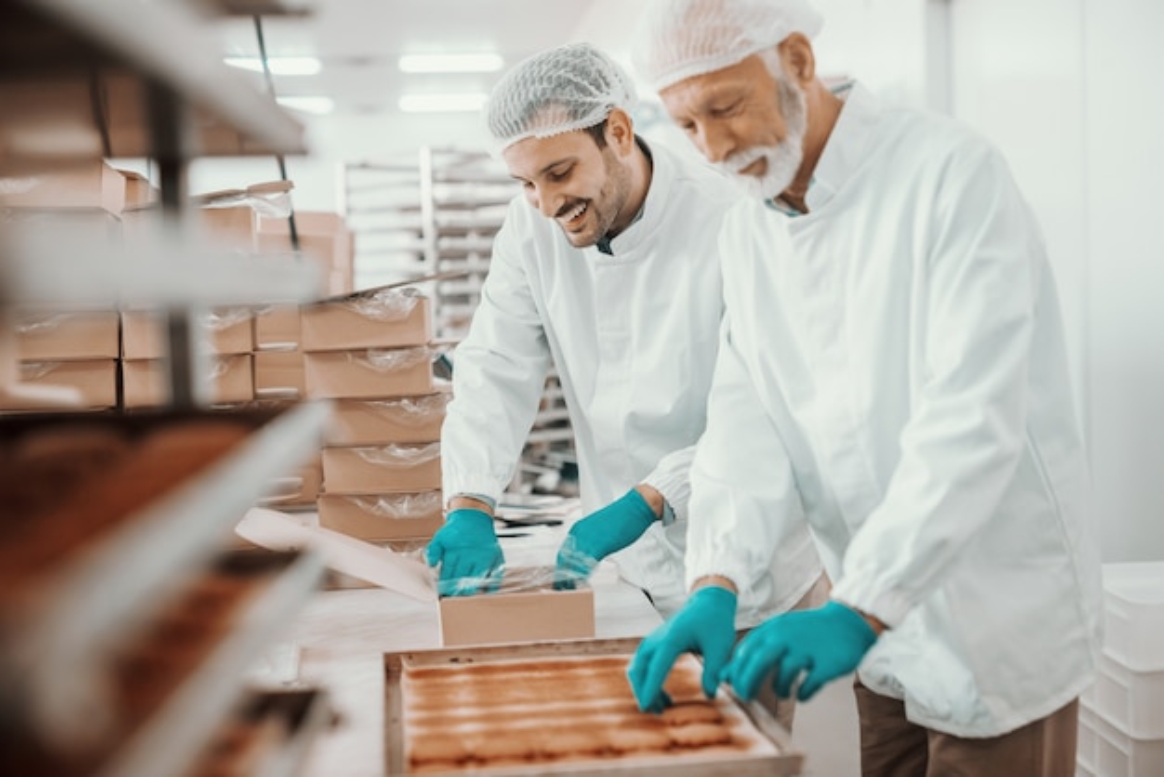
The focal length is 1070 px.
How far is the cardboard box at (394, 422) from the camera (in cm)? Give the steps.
Endpoints: (329, 423), (444, 416)
Physical size ≈ 27.7 cm
Size in the image = √((444 - 329)² + (423 - 416)²) = 115 px
Distance = focal length · physical size / size in the image = 1070 · 27.7 / 115 = 257.7 cm
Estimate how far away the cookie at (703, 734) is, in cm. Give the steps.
Endpoints: (668, 735), (731, 735)
Physical size ≈ 7.0 cm
Size in the image = 731 - 668 = 63 px
Distance = focal length · physical size / size in the image = 1070 · 7.0 / 63 = 118.9 cm
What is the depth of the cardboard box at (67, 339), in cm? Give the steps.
Endpoints: (16, 337), (119, 334)
Physical size ≈ 25.9 cm
Size in the image = √((119 - 16)² + (337 - 334)²) = 103 px
Distance = focal length · physical size / size in the image = 1070 · 25.9 / 103 = 269.1 cm
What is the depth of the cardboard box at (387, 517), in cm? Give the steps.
Endpoints: (318, 519), (442, 516)
Physical size ≈ 29.3 cm
Size in the image = √((442 - 318)² + (519 - 516)²) = 124 px
Distance = focal length · physical size / size in the image = 1070 · 29.3 / 124 = 252.8 cm
